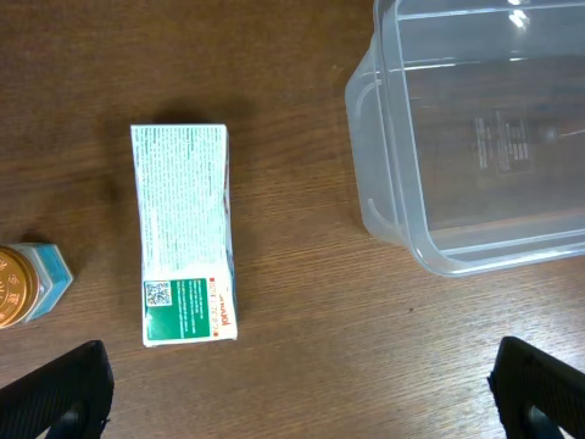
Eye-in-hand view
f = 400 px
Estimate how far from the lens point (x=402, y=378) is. 26.3cm
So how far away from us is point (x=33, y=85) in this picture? 23.6cm
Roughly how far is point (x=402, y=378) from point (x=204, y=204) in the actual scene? 17.4cm
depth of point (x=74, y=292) 23.7cm
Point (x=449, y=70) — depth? 27.0cm
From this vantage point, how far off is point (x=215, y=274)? 21.8cm
